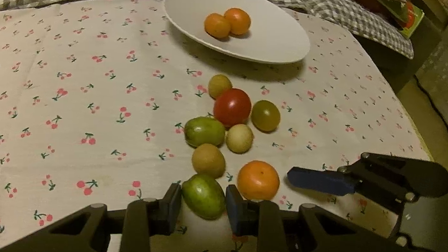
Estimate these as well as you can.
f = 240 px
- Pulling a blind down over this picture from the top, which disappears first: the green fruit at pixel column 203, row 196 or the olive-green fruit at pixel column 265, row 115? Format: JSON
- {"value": "the olive-green fruit"}
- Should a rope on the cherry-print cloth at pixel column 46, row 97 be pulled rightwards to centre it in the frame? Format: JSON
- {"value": "yes"}
